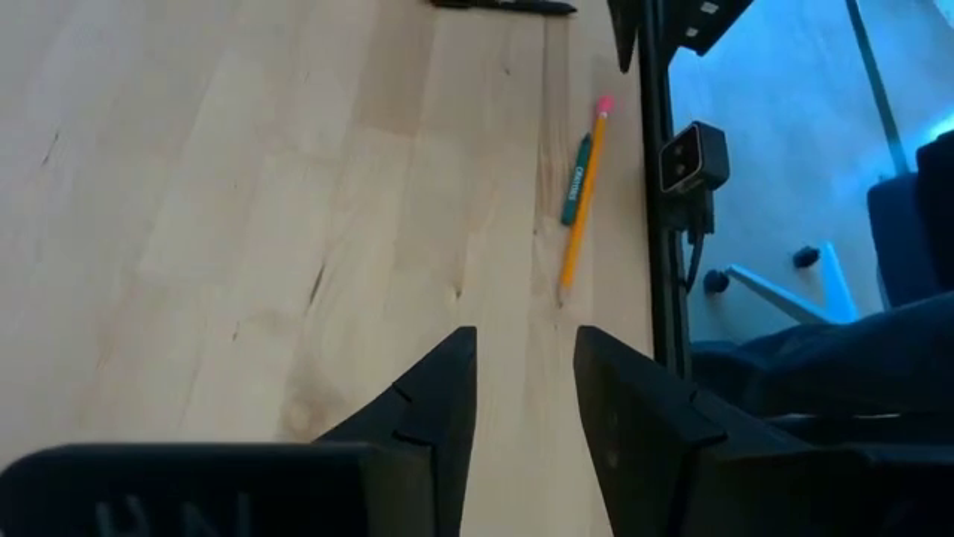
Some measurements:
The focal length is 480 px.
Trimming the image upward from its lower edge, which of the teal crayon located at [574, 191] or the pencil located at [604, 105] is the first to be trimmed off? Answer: the teal crayon
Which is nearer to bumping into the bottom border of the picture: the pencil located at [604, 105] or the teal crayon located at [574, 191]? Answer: the teal crayon
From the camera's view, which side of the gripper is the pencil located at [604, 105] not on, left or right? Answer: left
